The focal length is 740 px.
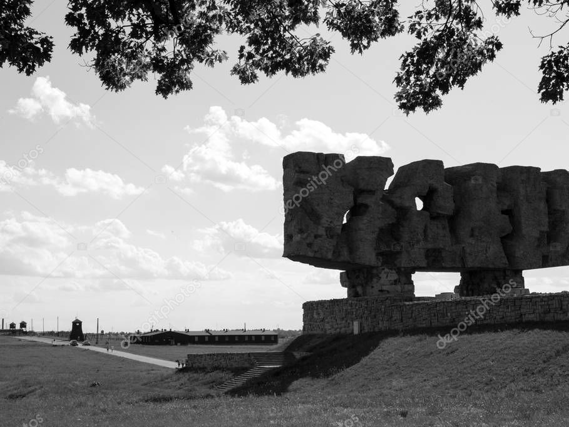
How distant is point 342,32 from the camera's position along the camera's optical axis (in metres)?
15.6

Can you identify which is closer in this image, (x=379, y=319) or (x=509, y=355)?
(x=509, y=355)

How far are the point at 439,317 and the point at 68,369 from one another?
3125 centimetres

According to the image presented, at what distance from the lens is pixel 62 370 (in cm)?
5101

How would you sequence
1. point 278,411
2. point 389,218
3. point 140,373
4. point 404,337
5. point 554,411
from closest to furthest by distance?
point 554,411
point 278,411
point 404,337
point 389,218
point 140,373

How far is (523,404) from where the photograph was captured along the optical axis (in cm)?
2003

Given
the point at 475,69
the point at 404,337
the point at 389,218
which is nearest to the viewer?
the point at 475,69

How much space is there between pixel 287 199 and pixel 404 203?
21.9ft

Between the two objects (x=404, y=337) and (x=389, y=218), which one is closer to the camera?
(x=404, y=337)

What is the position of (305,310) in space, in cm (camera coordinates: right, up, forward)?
(117, -550, 4194)

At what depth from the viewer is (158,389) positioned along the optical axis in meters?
36.1

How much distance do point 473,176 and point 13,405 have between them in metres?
25.4

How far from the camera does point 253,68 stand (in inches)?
644

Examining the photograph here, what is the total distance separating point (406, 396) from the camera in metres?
23.7

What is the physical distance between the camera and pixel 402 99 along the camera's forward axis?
15568 mm

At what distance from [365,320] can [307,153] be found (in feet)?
28.3

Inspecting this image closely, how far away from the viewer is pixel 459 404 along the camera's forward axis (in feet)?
70.0

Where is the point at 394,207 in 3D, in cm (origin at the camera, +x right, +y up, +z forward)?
(565, 31, 3821)

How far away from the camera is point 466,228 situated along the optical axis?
3934 centimetres

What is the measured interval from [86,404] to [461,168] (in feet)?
74.3

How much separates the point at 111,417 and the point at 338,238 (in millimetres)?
15006

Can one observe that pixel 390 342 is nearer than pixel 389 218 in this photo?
Yes

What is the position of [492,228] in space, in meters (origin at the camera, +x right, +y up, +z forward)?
(11.16, -0.82, 39.80)
